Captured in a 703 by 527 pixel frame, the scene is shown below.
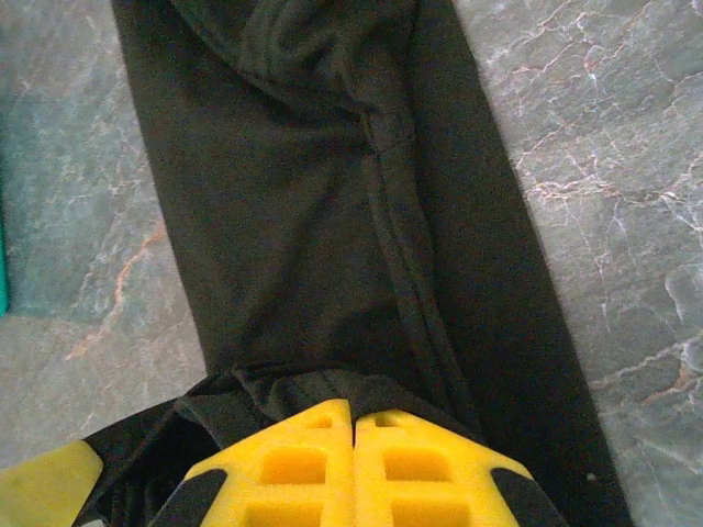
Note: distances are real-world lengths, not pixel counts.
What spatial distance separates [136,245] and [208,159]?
10.4 centimetres

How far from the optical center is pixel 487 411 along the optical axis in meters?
0.150

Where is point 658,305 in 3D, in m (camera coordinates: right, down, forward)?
(0.088, 0.013, 0.124)

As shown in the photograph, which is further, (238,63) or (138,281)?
(138,281)

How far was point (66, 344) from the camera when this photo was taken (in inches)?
12.82

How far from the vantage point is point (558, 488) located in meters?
0.140

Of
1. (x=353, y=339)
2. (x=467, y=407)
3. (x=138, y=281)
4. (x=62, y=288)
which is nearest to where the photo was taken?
(x=467, y=407)

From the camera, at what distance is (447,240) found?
153 mm

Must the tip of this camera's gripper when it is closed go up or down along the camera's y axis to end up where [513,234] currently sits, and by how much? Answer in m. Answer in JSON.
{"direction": "up", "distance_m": 0.044}

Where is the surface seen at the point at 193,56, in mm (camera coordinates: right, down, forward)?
(-75, -95, 198)

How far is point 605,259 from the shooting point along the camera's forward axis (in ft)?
0.429

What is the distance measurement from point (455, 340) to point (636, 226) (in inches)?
2.64

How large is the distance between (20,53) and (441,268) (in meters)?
0.374

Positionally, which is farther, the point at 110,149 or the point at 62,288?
the point at 62,288

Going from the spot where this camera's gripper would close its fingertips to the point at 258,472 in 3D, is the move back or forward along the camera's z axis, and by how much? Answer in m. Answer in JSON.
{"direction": "back", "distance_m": 0.028}

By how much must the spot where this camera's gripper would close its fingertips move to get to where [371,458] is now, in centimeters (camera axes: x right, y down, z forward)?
(0.2, -0.4, -2.7)

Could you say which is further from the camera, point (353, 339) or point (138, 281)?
point (138, 281)

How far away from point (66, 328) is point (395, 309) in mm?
287

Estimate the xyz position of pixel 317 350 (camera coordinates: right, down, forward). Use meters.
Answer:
(-0.016, 0.039, 0.182)

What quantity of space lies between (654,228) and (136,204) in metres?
0.262

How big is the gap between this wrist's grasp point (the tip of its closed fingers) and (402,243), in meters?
0.077

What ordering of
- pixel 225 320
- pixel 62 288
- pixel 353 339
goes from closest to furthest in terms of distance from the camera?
pixel 353 339
pixel 225 320
pixel 62 288

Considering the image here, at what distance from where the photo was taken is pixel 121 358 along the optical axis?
284 mm

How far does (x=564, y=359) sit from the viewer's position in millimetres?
137

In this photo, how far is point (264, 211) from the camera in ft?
0.619

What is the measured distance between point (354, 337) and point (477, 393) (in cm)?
5.1

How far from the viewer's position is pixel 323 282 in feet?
0.590
